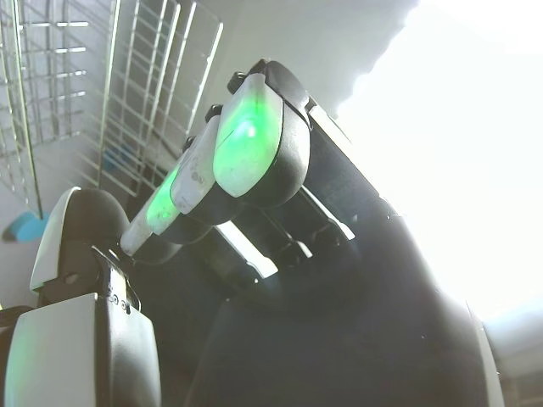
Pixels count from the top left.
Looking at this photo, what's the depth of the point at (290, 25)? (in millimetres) roughly 378 millimetres
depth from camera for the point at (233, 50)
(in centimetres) roughly 41.0 centimetres
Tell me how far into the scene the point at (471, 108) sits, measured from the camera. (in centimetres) roughly 38.5 centimetres
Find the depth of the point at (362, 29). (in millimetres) roughly 363 millimetres
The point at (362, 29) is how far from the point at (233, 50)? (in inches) roughly 7.3 inches
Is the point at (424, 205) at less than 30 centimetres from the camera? nope
